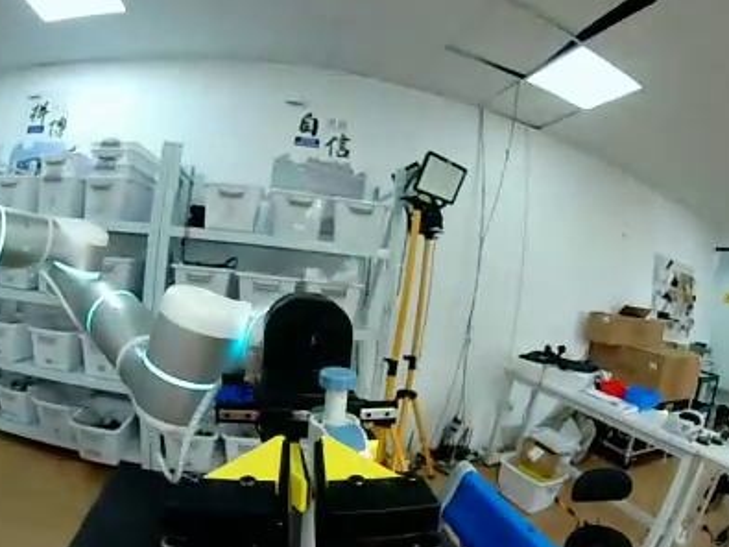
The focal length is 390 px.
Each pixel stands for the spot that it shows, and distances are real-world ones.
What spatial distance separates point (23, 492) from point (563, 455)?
3.250 m

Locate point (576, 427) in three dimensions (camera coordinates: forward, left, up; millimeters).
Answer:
(2506, -1678, -1124)

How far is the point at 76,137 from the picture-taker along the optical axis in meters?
1.994

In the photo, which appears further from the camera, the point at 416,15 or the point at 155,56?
the point at 155,56

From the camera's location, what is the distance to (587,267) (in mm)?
3092

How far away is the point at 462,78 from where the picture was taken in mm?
2393

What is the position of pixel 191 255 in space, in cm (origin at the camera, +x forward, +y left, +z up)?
(212.6, 101.1, 11.4)

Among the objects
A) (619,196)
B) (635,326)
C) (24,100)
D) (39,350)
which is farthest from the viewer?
(619,196)

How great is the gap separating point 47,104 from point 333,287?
2.468 m

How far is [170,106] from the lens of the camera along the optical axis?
7.148 ft

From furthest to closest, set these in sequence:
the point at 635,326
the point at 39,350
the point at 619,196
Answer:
the point at 619,196 → the point at 635,326 → the point at 39,350

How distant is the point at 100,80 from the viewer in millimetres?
2032

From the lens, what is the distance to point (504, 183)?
9.299 ft

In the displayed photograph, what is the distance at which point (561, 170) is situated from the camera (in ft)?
9.853

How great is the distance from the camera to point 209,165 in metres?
2.254

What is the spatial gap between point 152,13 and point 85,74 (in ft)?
2.716

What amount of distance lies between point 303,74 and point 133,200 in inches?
55.90

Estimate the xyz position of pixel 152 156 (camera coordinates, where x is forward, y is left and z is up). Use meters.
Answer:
(1.858, 1.146, 0.674)

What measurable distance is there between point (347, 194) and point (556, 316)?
1.999 m

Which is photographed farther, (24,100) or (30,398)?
(24,100)

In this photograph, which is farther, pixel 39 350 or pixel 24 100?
pixel 24 100

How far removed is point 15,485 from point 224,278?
5.223 feet

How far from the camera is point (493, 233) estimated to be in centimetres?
280.6
